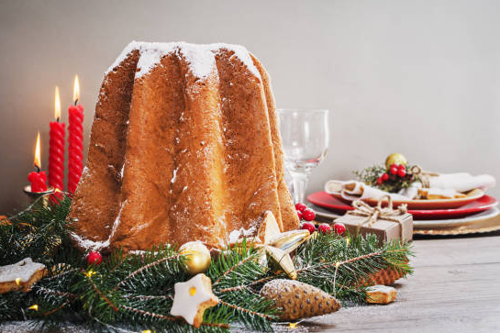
**What depth does the camera see the wine glass at (cm)? Format: JSON**
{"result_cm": 84.2}

**Which is farther away in this picture, the pine cone at column 299, row 299 or the wrapped gift box? Format: JSON**
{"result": "wrapped gift box"}

**Which of the red plate at column 416, row 214 and the pandoro cake is at the greater distance from the camera? Format: JSON**
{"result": "red plate"}

**What is the longest dimension of the pine cone at column 299, row 299 (cm)? Format: JSON**
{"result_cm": 6.7}

**How much does the red plate at column 416, row 214 measure along its longest side (cm)? Format: JSON**
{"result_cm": 25.7}

**Tell me how far into the scene the red candle at column 74, row 141 sits, measured from the camera. I need it in cm. Format: JSON**
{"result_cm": 87.5}

